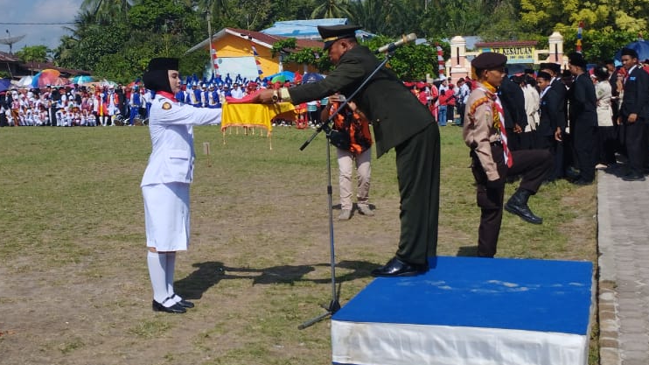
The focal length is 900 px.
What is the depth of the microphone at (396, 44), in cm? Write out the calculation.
Edge pixels: (377, 54), (416, 34)
Actual size across the view: about 32.4 cm
Apparent size = sqrt((416 - 377)^2 + (54 - 34)^2) = 44 px
Depth = focal length * actual size / apparent size = 900 * 32.4 / 44 = 662.7 cm
